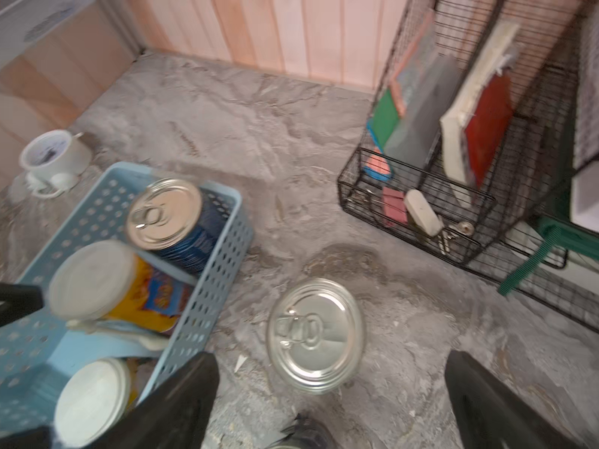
What's the horizontal offset of the shallow plastic basket at (214, 272) from the tool tip in this view? In cm, please. Tell me briefly.
=> Maybe 14.4 cm left.
Tell me whether the jaws would still fall short of the shallow plastic basket at (214, 272) once pushed 11 cm along their axis.
=> Yes
The gripper needs to line up with the pull-tab tin at (168, 217); what side-to-side move does that take? In cm, please. Tell me briefly.
=> For the pull-tab tin at (168, 217): 19.1 cm left.
How far in front of the tool tip does the pull-tab tin at (168, 217) sit along the tool axis, ignoring sideways offset? In cm, please. Tell me briefly.
=> Roughly 19.1 cm.
